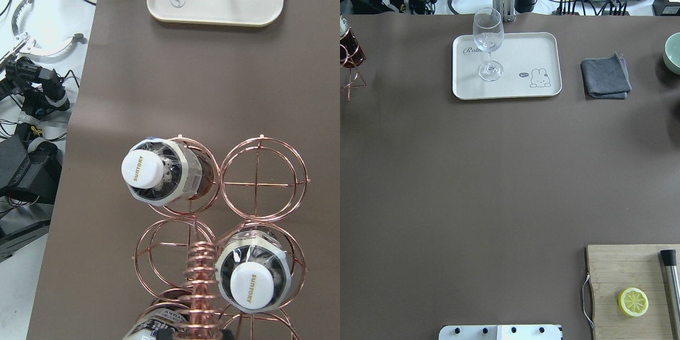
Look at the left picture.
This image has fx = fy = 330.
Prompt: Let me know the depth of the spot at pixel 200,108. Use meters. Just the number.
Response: 0.54

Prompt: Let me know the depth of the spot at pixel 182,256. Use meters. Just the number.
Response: 0.52

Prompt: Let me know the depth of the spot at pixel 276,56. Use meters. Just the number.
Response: 0.53

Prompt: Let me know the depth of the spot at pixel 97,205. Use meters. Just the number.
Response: 0.55

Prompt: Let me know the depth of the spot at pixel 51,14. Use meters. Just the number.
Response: 0.70

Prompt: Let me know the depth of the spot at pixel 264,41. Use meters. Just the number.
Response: 0.53

